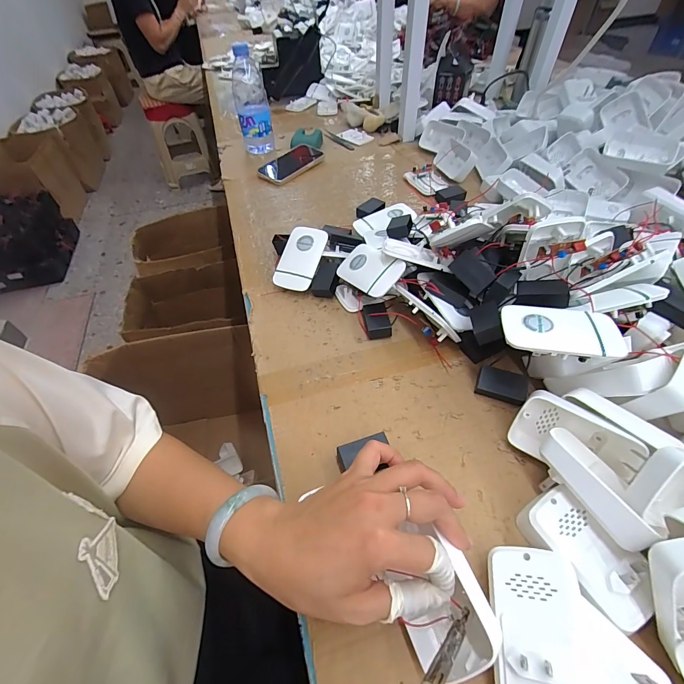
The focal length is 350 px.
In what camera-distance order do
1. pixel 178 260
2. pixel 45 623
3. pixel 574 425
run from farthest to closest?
1. pixel 178 260
2. pixel 574 425
3. pixel 45 623

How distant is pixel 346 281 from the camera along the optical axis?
46.2cm

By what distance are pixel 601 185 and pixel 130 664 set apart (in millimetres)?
863

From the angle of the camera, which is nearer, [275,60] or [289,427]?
[289,427]

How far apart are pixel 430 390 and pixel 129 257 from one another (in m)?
1.947

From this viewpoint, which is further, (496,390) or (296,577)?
(496,390)

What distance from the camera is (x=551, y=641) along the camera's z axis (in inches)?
8.61

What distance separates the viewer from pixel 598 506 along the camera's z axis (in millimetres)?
266

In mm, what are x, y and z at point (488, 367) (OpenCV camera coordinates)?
(158, 28, 380)

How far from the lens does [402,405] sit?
0.377 meters

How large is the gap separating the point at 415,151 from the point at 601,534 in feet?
2.568

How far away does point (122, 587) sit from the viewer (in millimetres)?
220

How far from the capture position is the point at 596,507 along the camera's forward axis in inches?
10.52

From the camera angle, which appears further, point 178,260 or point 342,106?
point 178,260

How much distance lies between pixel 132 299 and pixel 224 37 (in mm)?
1943

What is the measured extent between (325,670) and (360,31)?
1961mm

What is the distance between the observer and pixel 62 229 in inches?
72.47

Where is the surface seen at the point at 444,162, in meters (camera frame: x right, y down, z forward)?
(0.211, -0.369, 0.722)

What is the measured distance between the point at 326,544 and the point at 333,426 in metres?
0.152

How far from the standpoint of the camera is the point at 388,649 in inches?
9.71

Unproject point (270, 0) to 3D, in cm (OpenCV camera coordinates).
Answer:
(-37.9, -180.5, 186.0)

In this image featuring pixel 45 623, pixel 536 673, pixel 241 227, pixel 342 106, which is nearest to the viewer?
pixel 45 623

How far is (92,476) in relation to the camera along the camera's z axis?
10.97 inches
